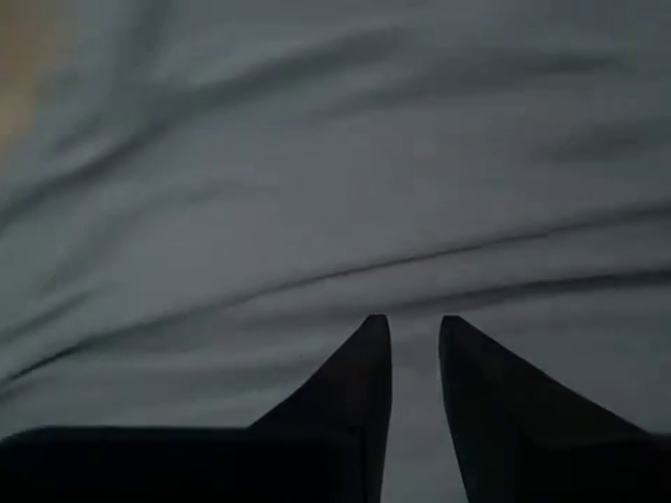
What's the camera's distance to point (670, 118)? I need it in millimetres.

126 millimetres.

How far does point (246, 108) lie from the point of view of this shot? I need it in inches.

8 inches.

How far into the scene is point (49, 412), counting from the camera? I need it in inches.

10 inches.

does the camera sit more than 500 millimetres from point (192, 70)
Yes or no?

No.

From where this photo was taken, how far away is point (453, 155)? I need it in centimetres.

16 centimetres.

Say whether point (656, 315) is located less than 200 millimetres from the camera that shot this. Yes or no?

Yes.

